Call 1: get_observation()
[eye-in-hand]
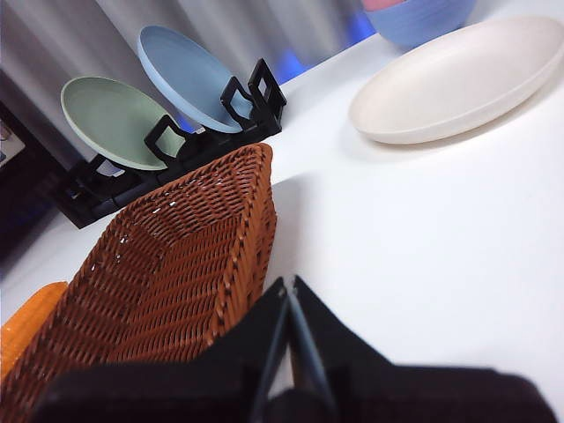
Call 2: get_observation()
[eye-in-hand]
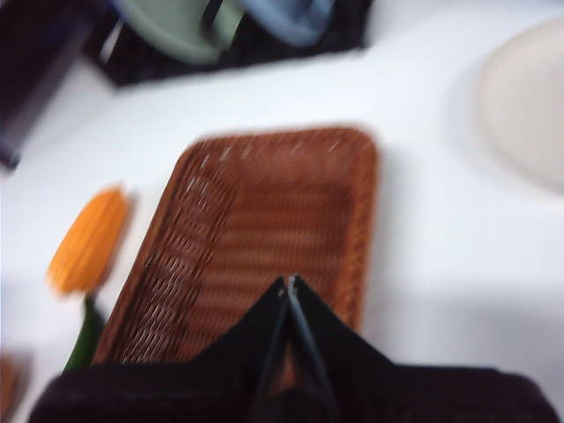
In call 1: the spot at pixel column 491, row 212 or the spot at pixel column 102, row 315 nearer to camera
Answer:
spot at pixel column 491, row 212
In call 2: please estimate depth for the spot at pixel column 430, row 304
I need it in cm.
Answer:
30.7
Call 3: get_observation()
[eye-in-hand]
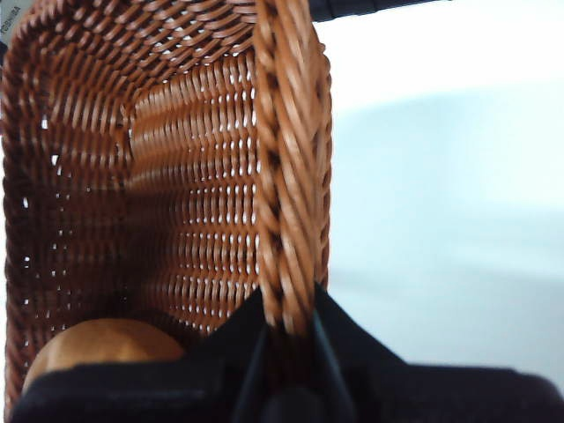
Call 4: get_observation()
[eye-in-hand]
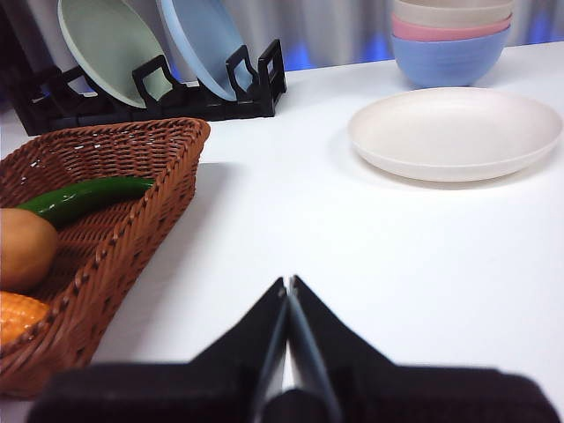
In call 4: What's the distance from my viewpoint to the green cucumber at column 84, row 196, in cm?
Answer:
36.5
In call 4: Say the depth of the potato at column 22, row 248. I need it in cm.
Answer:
26.6
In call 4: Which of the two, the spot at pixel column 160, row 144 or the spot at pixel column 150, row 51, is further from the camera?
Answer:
spot at pixel column 150, row 51
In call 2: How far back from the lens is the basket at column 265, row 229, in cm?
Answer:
38.2
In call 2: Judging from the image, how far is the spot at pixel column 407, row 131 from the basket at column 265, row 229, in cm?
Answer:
17.5
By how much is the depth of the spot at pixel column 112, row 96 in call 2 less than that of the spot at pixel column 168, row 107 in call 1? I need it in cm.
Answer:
17.0
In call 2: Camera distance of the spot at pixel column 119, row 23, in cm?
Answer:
64.5
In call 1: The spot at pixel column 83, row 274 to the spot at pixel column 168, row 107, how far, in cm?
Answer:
53.9
